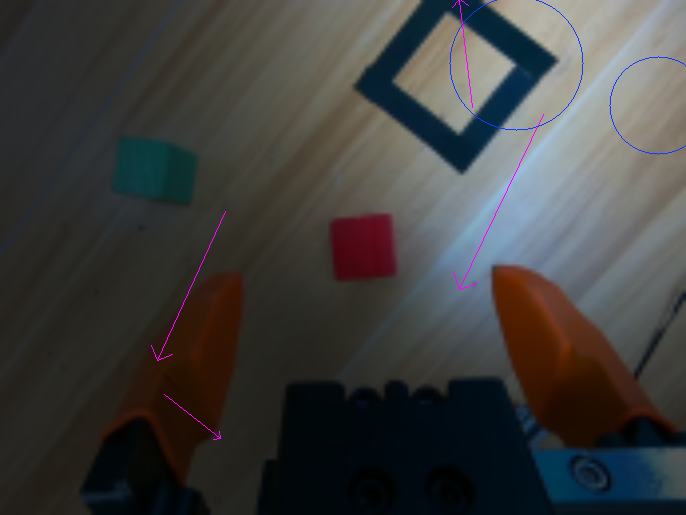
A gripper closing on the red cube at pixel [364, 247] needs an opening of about 4 cm.
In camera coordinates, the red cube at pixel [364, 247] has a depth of 27 cm.
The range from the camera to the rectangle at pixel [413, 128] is 31 cm.
